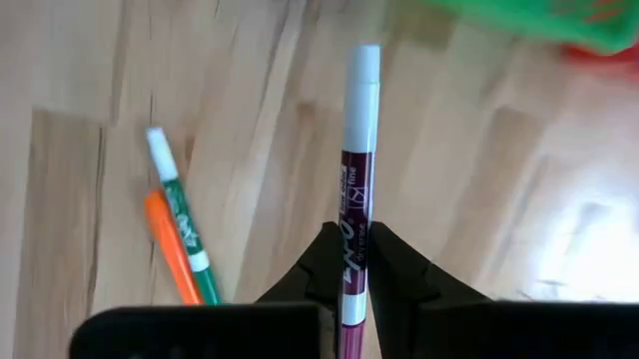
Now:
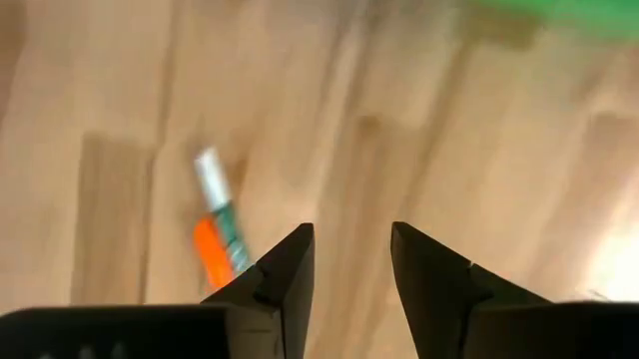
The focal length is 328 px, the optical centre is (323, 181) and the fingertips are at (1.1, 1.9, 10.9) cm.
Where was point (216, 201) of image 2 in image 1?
[165, 173]
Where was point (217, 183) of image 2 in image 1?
[166, 159]
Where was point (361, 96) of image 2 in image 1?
[300, 84]
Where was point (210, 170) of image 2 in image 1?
[160, 145]
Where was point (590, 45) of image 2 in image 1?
[495, 47]
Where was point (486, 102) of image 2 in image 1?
[408, 94]
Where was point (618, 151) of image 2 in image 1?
[515, 143]
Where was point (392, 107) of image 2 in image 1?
[327, 95]
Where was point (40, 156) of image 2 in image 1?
out of view
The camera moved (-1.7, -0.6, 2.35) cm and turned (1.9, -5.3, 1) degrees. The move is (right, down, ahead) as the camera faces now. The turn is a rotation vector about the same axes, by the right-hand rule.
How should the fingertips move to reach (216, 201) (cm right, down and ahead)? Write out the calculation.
In image 1: (165, 173)
Lens distortion: small
Without the rotation = (165, 173) rotated by (-1.9, 5.3, -1) degrees = (201, 186)
Shift in x = 201 - 216 = -15 px
Pixels from centre = 201 - 323 = -122 px
Depth = (focal length · move right - pixels from centre · move ahead) / shift = (328 · (-1.7) - (-122) · 2.35) / (-15) = (-557.6 - (-286.7)) / (-15) = -270.9 / (-15) = 18.1 cm
Right of the camera = (x - centre x) · depth / focal length = (216 - 323) · 18.1 / 328 = -5.9 cm
Down from the camera = (y - centre y) · depth / focal length = (201 - 181) · 18.1 / 328 = 1.1 cm
From the fingertips = (right, down, depth) - fingertips = (-5.9, 1.1, 18.1) - (1.1, 1.9, 10.9) = (-7.0, -0.8, 7.2) cm
Between the fingers? no
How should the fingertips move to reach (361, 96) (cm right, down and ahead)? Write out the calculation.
In image 1: (300, 84)
Lens distortion: small
Without the rotation = (300, 84) rotated by (-1.9, 5.3, -1) degrees = (329, 96)
Shift in x = 329 - 361 = -32 px
Pixels from centre = 329 - 323 = 6 px
Depth = (focal length · move right - pixels from centre · move ahead) / shift = (328 · (-1.7) - 6 · 2.35) / (-32) = (-557.6 - 14.1) / (-32) = -571.7 / (-32) = 17.9 cm
Right of the camera = (x - centre x) · depth / focal length = (361 - 323) · 17.9 / 328 = 2.1 cm
Down from the camera = (y - centre y) · depth / focal length = (96 - 181) · 17.9 / 328 = -4.6 cm
From the fingertips = (right, down, depth) - fingertips = (2.1, -4.6, 17.9) - (1.1, 1.9, 10.9) = (1.0, -6.5, 7.0) cm
Between the fingers? no
